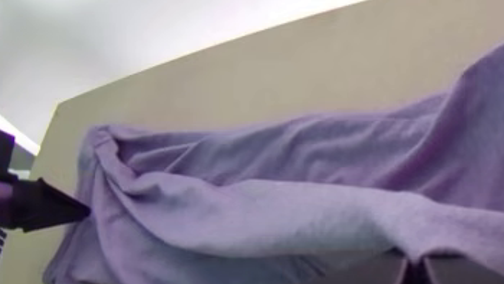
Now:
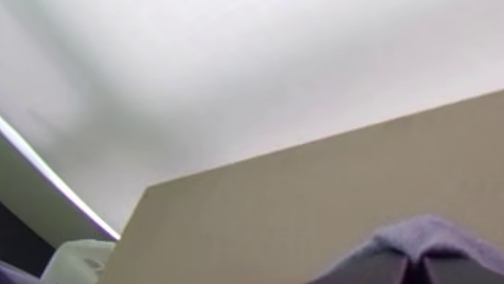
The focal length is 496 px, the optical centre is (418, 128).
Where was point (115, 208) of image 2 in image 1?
[33, 128]
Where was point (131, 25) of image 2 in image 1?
out of view
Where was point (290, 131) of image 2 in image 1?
[205, 30]
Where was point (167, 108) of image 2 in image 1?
[72, 15]
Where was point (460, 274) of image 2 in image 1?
on the gripper
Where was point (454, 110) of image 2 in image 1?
[391, 3]
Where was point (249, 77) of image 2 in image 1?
out of view
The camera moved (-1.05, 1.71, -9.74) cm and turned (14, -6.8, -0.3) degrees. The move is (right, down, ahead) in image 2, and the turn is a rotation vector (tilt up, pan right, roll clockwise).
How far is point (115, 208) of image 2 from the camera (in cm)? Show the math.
In image 1: (33, 128)
Lens distortion: too large to triangulate
Depth ≈ 105.1 cm
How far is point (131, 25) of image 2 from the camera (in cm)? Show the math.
In image 1: out of view, so can't triangulate
Depth ≈ 63.8 cm
